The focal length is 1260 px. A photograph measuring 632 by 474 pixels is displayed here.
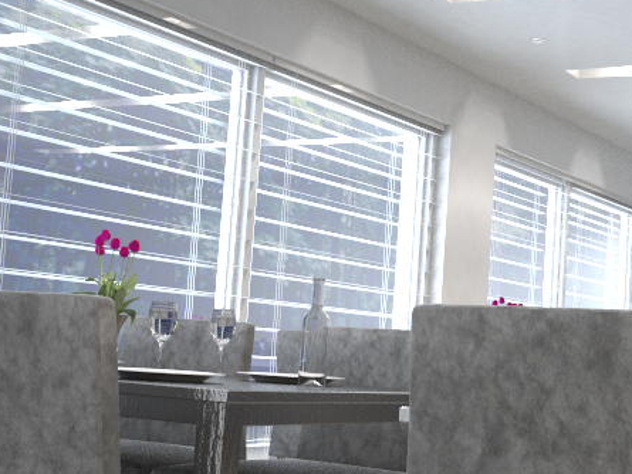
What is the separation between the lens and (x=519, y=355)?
4.31 feet

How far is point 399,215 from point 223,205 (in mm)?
1662

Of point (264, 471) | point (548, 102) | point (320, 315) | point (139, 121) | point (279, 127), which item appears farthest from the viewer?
point (548, 102)

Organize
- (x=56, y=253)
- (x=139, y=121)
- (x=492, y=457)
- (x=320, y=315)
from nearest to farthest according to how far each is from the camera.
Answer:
(x=492, y=457), (x=320, y=315), (x=56, y=253), (x=139, y=121)

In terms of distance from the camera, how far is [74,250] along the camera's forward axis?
5232mm

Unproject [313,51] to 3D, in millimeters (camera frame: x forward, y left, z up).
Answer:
(6353, 12, 936)

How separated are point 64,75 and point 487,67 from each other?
324 cm

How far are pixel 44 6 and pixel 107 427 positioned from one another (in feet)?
11.6

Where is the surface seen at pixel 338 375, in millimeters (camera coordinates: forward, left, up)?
(2855, -53, -314)

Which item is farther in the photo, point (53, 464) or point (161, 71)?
point (161, 71)

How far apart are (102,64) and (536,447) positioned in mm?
4314

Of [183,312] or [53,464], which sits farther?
[183,312]

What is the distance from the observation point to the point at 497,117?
812 cm

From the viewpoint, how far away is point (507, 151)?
8343 millimetres

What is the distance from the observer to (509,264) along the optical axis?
28.4ft

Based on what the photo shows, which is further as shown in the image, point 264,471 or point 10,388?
point 264,471

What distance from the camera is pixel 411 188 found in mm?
7519

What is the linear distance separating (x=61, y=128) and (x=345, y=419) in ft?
10.6

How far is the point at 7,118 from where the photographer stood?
4.78m

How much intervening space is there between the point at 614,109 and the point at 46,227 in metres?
4.77

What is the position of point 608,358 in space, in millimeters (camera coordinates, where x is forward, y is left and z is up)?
(1247, -295, -122)

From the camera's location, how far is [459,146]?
25.2 ft

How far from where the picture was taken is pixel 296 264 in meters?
6.53
